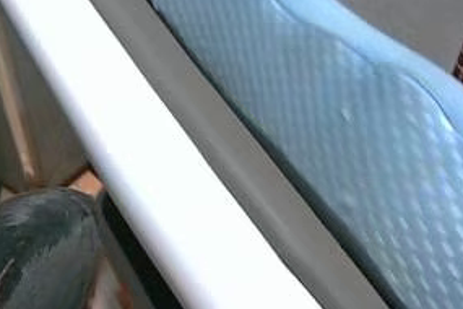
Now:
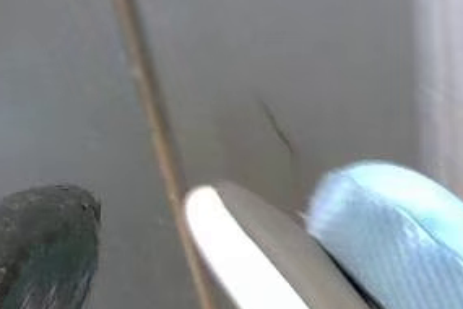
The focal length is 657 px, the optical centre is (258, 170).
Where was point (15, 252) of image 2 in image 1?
on the gripper
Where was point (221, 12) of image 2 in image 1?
out of view
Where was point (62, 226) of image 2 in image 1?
on the gripper
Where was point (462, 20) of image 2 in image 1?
out of view
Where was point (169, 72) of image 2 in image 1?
out of view
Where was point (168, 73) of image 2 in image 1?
out of view
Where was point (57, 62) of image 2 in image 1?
out of view
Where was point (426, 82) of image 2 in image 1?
out of view
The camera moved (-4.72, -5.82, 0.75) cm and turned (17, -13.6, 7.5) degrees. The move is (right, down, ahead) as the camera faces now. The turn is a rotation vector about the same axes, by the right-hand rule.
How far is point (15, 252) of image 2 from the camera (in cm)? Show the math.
In image 1: it moves with the camera, so can't triangulate
Depth ≈ 7.2 cm
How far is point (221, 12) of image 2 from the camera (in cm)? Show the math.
In image 1: out of view, so can't triangulate
Depth ≈ 54.1 cm
